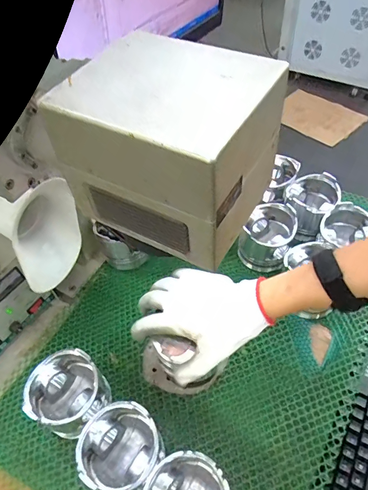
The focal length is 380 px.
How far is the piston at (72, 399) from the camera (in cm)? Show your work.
Edge pixels: (87, 353), (28, 417)
True size ≈ 11.2 cm
Apparent size = √((87 − 28)² + (417 − 353)²) = 87 px
Depth = focal length × true size ÷ apparent size = 380 × 11.2 ÷ 87 = 48.9 cm
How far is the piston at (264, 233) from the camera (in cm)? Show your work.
Edge pixels: (281, 203), (252, 270)
True size ≈ 12.4 cm
Apparent size = √((281 − 252)² + (270 − 203)²) = 73 px
Depth = focal length × true size ÷ apparent size = 380 × 12.4 ÷ 73 = 64.5 cm
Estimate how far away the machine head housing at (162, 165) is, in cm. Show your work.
Edge pixels: (37, 108), (275, 157)
True size ≈ 15.8 cm
Apparent size = √((275 − 37)² + (157 − 108)²) = 243 px
Depth = focal length × true size ÷ apparent size = 380 × 15.8 ÷ 243 = 24.7 cm
